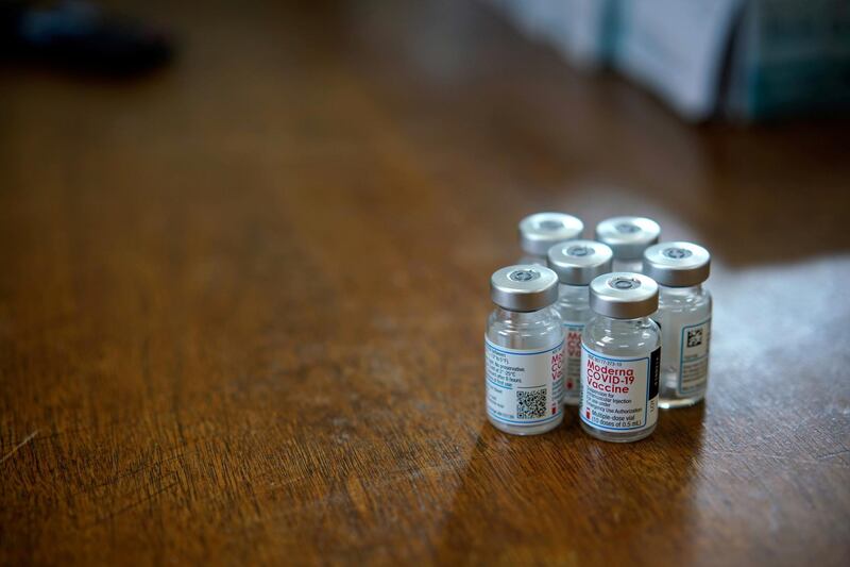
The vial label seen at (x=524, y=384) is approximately 28 millimetres in width.
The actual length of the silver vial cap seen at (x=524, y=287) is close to 20 millimetres.
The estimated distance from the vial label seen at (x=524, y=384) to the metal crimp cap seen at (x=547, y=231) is 58 millimetres.
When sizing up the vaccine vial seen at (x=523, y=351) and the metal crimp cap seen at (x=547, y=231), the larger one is the vaccine vial.
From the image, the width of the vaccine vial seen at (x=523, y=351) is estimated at 23 millimetres.
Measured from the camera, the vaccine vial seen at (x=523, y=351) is 472 millimetres away.
